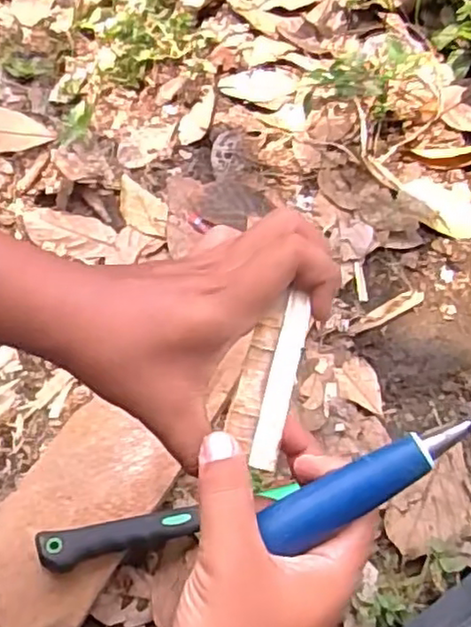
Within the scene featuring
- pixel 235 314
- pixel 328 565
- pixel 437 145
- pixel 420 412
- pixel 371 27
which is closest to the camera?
pixel 328 565

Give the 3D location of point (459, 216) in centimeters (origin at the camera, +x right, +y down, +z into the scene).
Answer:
(26.7, -11.6, 79.6)

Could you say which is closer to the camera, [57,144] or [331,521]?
[331,521]

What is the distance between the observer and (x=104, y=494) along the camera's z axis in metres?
0.58

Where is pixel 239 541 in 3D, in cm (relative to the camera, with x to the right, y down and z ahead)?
(0.2, 9.6, 28.4)

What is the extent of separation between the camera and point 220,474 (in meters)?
0.30

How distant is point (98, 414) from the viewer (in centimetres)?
63.2

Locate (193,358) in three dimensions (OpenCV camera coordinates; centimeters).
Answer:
(-2.0, 2.1, 32.4)

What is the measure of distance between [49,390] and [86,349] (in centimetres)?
38.8

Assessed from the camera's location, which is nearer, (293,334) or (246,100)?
(293,334)

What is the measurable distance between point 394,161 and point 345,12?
26.6cm

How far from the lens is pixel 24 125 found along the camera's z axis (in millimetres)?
872

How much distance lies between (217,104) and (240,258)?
0.60 m

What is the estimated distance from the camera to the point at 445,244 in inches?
30.50

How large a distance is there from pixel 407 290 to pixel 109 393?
0.49 metres

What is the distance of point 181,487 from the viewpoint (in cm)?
61.3

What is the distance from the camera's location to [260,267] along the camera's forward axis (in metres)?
0.33

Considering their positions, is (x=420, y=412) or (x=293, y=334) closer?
(x=293, y=334)

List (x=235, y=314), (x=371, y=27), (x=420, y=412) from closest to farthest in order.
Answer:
1. (x=235, y=314)
2. (x=420, y=412)
3. (x=371, y=27)

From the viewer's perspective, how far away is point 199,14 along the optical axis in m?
0.95

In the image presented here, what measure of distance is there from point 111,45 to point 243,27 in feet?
0.62

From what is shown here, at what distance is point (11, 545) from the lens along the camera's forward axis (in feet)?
1.83

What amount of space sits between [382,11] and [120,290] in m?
0.77
